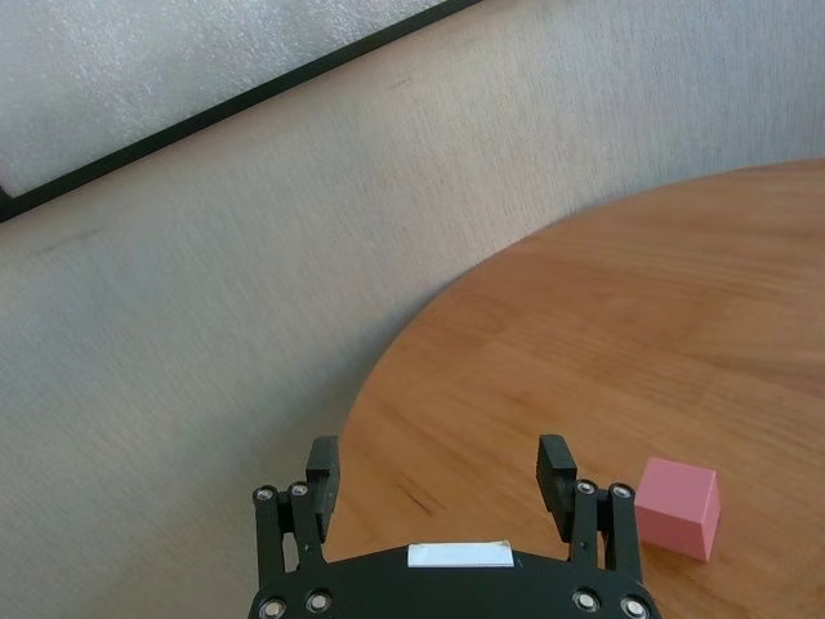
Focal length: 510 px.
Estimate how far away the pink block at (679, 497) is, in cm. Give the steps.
Actual size: about 4.3 cm
Edge pixels: (668, 550), (686, 464)
Size in the image = sqrt((686 - 668)^2 + (550 - 464)^2) = 88 px
Distance = focal length * actual size / size in the image = 510 * 4.3 / 88 = 24.9 cm
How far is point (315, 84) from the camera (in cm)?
44.0
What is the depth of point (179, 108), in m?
0.393
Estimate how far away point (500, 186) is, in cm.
54.3
